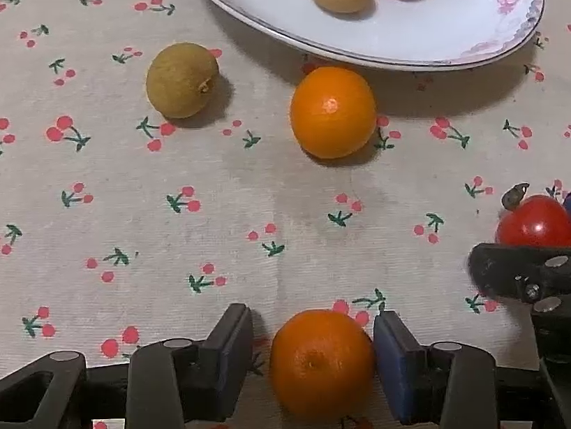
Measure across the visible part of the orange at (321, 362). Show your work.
Physical size ≈ 3.3 cm
Edge pixels: (321, 309), (321, 421)
Size in pixels = 421 - 309 = 112 px
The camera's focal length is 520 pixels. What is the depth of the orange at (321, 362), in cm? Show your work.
Depth = focal length * physical size / size in pixels = 520 * 3.3 / 112 = 15.3 cm
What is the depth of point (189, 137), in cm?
20.4
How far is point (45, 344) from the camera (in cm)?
15.9
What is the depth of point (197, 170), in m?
0.20
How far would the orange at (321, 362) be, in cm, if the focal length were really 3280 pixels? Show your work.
Depth = focal length * physical size / size in pixels = 3280 * 3.3 / 112 = 96.6 cm
